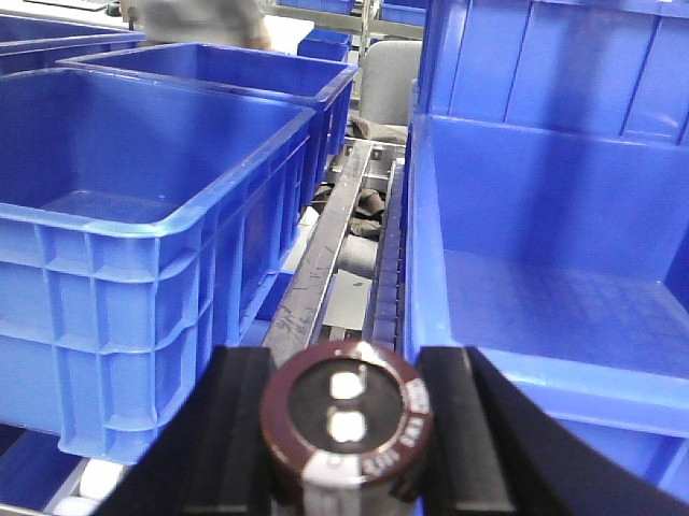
(1) How far away from the viewer does the brown capacitor seen at (348,424) sit?
A. 1.5 cm
B. 2.7 cm
C. 4.9 cm
D. 8.9 cm
Solution: D.
(2) Estimate the real-world distance between the spot at (382,337) and the brown capacitor seen at (348,424).
A. 24.6 cm
B. 84.7 cm
C. 13.3 cm
D. 45.7 cm
Solution: D.
(3) What distance is the spot at (128,143) from the camera at?
A. 70.1 cm
B. 303.7 cm
C. 145.9 cm
D. 632.2 cm
Solution: A.
(4) So how far is the spot at (341,345) from the spot at (311,155)?
A. 61.2 cm
B. 101.2 cm
Solution: A.
(5) please estimate depth for the spot at (382,337)
A. 133.8 cm
B. 84.9 cm
C. 53.9 cm
Solution: C.
(6) If you measured straight from the spot at (128,143) to the spot at (351,416) with a ruler, what would you get?
A. 14.6 cm
B. 31.7 cm
C. 68.8 cm
Solution: C.
(7) Work out how far the spot at (311,155) is from the camera's viewpoint.
A. 101.1 cm
B. 69.8 cm
C. 146.4 cm
Solution: B.
(8) Compare the depth of the spot at (140,170) and the spot at (341,345); which is closer to the camera?
A. the spot at (140,170)
B. the spot at (341,345)
Solution: B.
